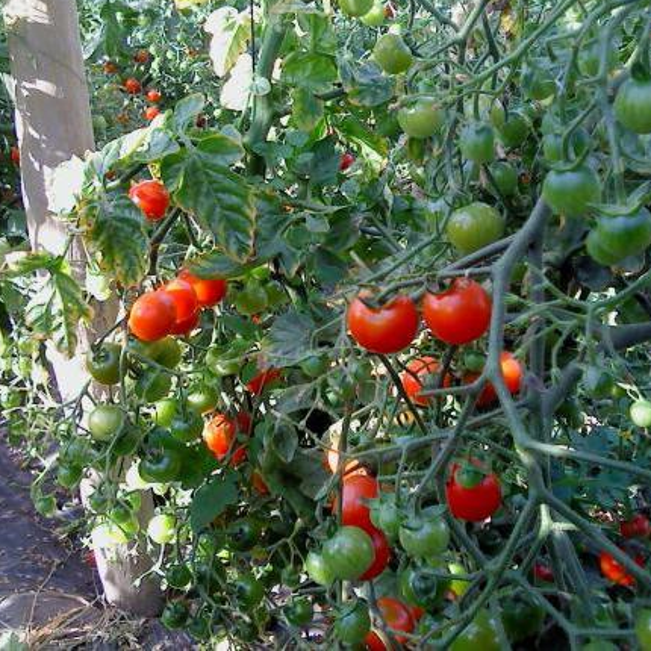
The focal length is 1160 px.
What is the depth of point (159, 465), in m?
0.73
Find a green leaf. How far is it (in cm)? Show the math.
Pixel: (214, 200)
Opposite edges: (176, 158), (252, 252)
Apparent span = √((252 - 176)² + (252 - 158)²) = 121 px
True span ≈ 6.6 cm
Distance = focal length × true span / apparent span = 1160 × 6.6 / 121 = 63.3 cm
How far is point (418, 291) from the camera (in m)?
0.56
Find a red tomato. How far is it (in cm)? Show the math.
Pixel: (457, 312)
Opposite edges: (426, 323), (491, 300)
Apparent span = √((491 - 426)² + (323 - 300)²) = 69 px
True span ≈ 3.2 cm
Distance = focal length × true span / apparent span = 1160 × 3.2 / 69 = 53.8 cm
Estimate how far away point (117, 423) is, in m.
0.71
